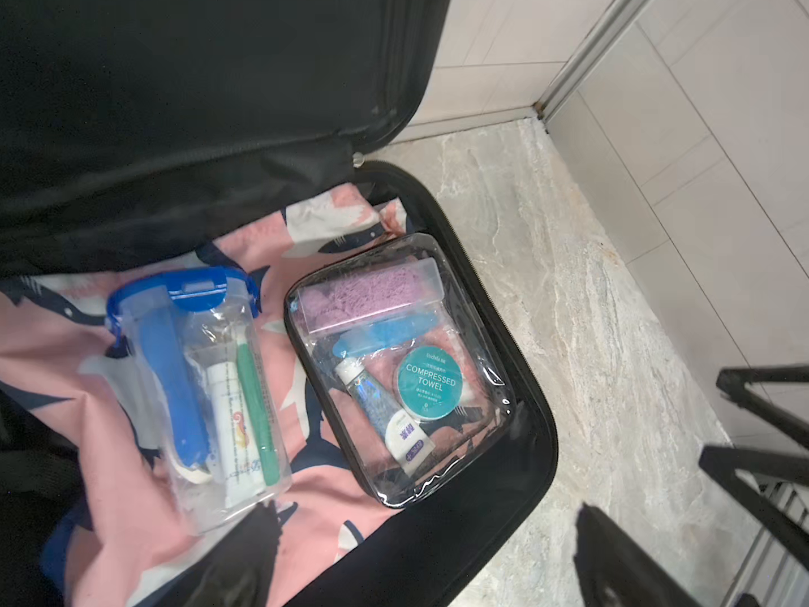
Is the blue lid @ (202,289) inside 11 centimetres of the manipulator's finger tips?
No

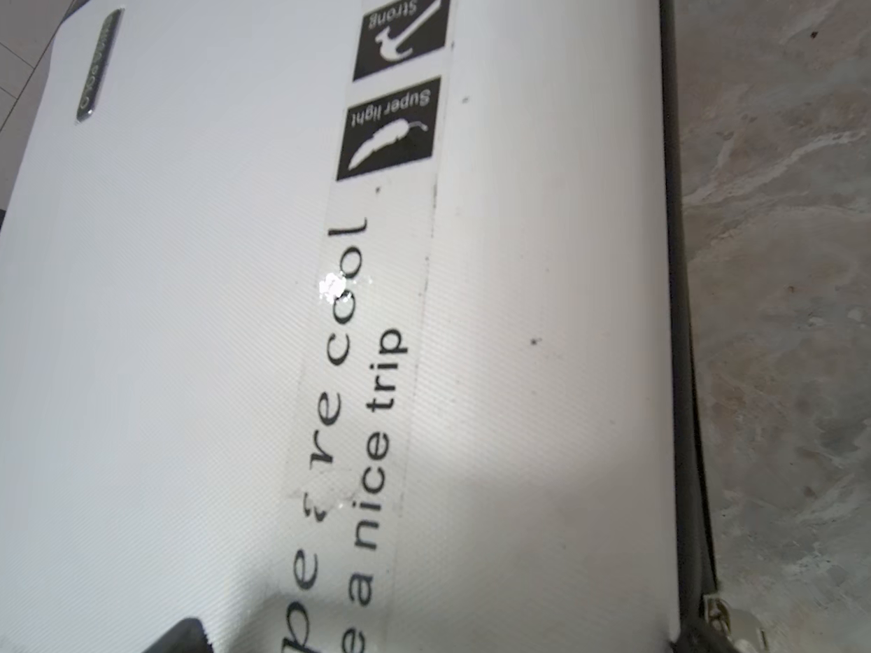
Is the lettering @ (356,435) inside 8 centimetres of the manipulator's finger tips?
Yes

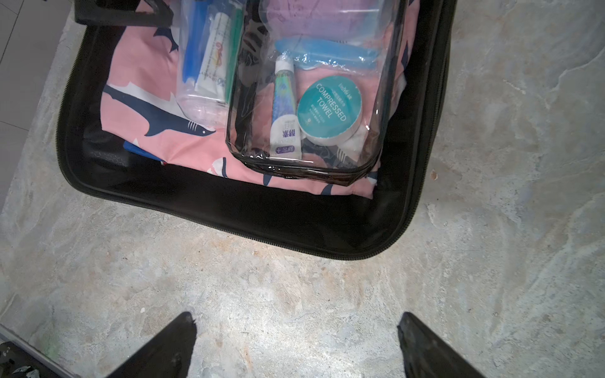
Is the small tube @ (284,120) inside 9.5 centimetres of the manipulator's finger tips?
No

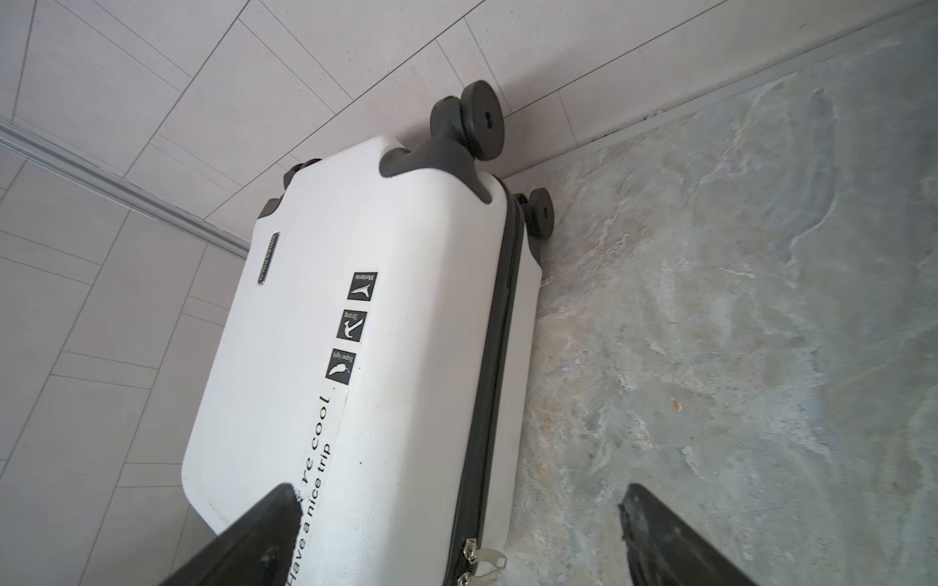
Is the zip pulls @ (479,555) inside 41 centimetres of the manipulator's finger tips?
Yes

